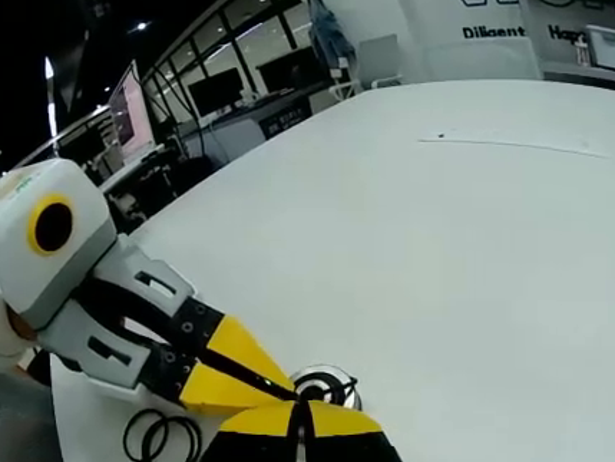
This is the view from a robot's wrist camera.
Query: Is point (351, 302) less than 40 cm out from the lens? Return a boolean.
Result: true
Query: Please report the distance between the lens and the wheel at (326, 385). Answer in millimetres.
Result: around 134 mm
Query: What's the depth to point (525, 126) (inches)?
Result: around 14.2 in
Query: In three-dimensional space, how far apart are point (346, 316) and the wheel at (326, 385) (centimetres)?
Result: around 6.4 cm
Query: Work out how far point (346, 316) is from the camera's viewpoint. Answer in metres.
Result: around 0.194 m
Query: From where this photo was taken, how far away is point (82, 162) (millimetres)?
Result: around 2842 mm
